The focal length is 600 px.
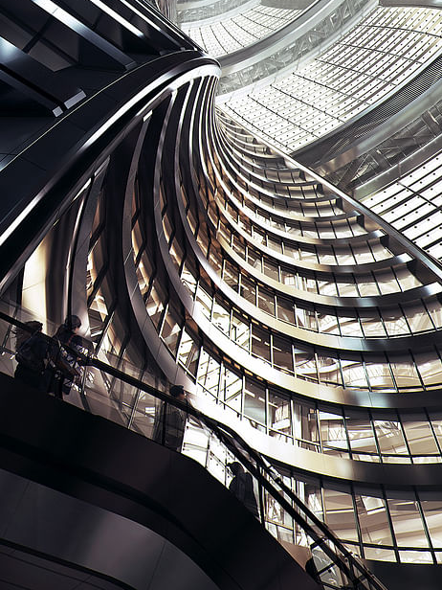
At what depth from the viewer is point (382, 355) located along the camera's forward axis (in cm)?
2688

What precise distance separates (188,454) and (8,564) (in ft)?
7.14

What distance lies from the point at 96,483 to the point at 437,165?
49.2 meters

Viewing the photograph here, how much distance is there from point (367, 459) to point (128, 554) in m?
17.4

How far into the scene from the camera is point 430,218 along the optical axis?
4590 cm

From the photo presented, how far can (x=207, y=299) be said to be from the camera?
2276cm

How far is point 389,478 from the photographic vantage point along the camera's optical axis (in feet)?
67.7

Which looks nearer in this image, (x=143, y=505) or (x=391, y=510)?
(x=143, y=505)

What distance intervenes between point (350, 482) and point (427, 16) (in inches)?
2659

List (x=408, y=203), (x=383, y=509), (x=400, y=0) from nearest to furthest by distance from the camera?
(x=383, y=509) < (x=408, y=203) < (x=400, y=0)

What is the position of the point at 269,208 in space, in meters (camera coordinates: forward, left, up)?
(37.40, -3.00, 5.39)

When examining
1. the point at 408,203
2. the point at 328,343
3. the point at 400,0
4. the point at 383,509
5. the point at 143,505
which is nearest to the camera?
the point at 143,505

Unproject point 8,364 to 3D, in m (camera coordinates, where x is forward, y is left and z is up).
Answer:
(5.78, 2.07, -0.67)

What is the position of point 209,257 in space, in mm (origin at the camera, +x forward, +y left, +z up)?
(25055, 504, 1580)

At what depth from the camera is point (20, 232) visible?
5545mm

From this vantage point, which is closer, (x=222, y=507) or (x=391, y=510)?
(x=222, y=507)

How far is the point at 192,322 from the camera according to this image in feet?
66.9

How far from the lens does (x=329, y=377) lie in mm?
25495

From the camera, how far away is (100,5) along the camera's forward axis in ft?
39.4

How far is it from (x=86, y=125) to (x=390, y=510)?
17.3 meters

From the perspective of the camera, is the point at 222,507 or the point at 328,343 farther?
the point at 328,343

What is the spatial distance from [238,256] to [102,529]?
22.9 meters

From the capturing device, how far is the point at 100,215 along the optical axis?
14.9 metres
